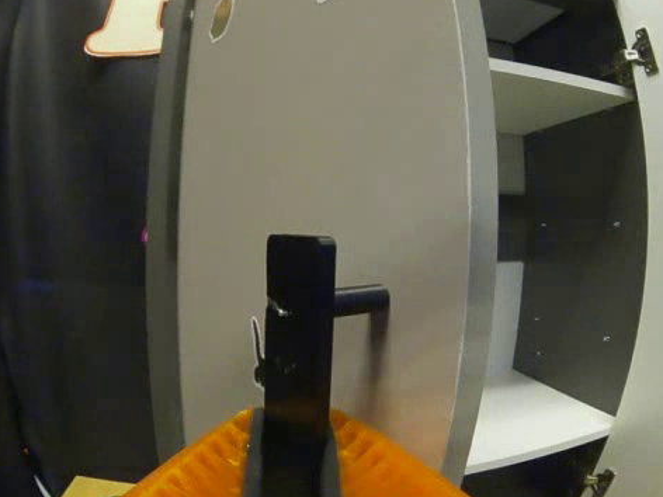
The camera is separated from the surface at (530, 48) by 0.614 m.
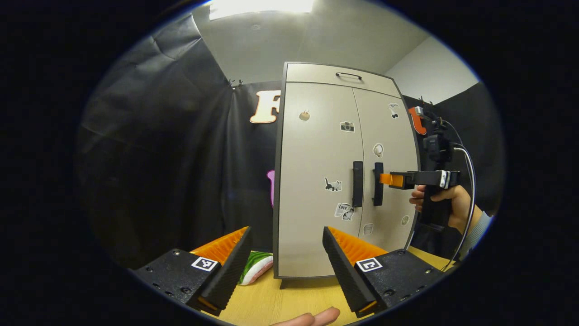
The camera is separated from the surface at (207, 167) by 0.706 m.
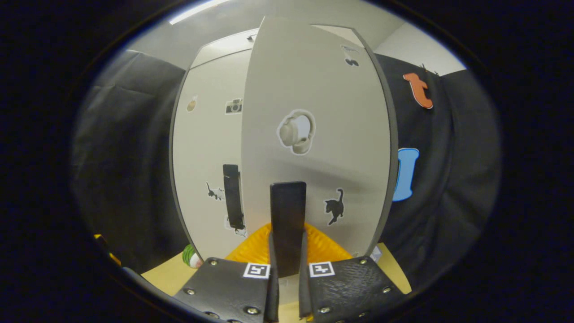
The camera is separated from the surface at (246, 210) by 0.137 m.
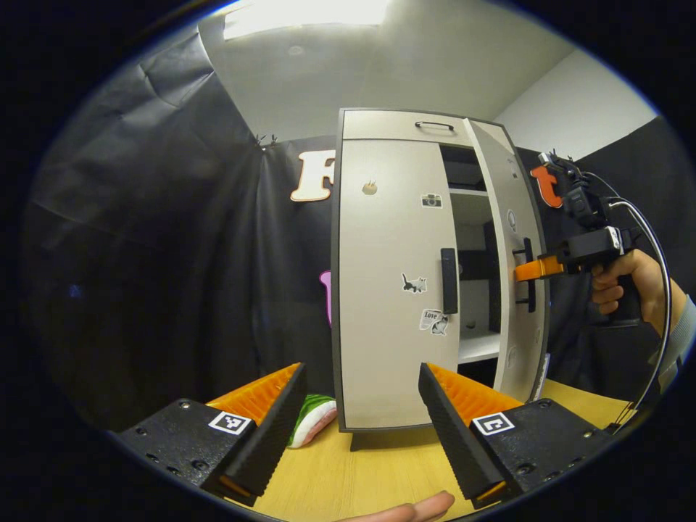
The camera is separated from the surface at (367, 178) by 0.489 m.
